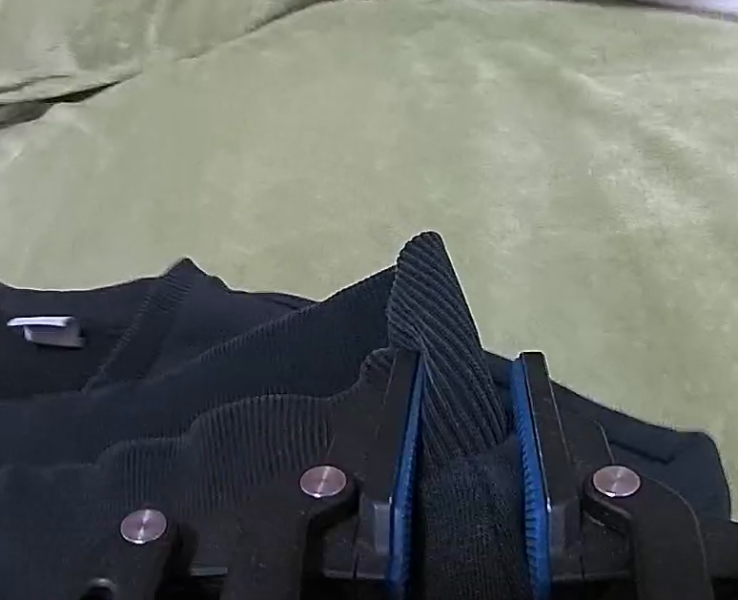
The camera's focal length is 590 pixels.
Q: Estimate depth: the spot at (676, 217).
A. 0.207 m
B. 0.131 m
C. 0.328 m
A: A. 0.207 m
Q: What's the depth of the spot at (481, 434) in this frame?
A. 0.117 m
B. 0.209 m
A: A. 0.117 m
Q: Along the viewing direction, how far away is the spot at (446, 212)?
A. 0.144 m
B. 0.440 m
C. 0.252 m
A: C. 0.252 m
